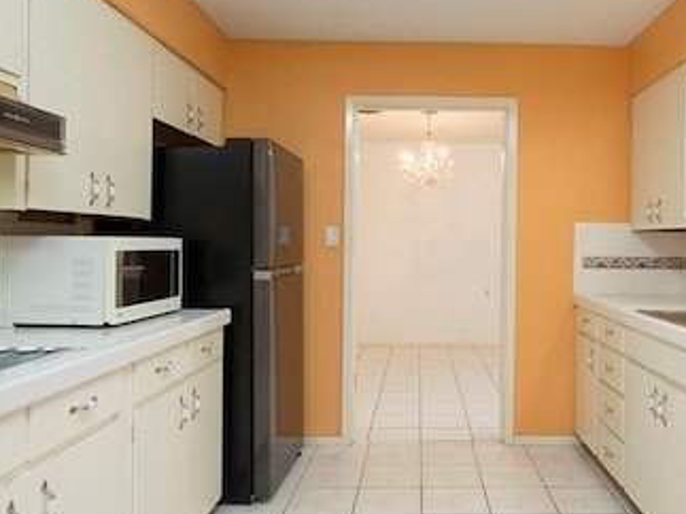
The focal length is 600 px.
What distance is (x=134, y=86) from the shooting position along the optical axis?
8.41 feet

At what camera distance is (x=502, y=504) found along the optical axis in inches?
108

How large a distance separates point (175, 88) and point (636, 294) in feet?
8.95

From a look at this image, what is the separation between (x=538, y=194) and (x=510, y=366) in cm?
105

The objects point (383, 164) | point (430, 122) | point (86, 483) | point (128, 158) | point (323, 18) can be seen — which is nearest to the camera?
point (86, 483)

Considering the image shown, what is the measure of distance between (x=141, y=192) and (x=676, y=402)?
89.1 inches

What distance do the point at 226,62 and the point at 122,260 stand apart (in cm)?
188

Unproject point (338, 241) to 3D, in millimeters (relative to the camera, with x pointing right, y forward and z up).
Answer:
(-1, 3641, 95)

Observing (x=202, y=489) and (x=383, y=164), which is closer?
(x=202, y=489)

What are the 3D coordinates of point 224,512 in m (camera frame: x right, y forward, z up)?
(-0.50, 2.82, -1.14)

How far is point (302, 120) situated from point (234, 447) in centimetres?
187

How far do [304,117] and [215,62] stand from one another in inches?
22.2

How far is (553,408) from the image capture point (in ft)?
11.6

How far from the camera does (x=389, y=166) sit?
7.20 meters

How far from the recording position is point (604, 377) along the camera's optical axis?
2917 mm

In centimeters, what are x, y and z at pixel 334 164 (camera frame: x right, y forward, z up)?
(-3, 363, 55)

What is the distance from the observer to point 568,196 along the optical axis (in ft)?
11.4

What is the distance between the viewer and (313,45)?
364 centimetres

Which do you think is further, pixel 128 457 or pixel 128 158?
pixel 128 158

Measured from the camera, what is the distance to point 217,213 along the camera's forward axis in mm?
2853

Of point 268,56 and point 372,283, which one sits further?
point 372,283

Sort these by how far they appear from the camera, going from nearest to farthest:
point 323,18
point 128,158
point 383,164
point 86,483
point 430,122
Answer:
point 86,483 → point 128,158 → point 323,18 → point 430,122 → point 383,164

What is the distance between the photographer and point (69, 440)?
1651mm
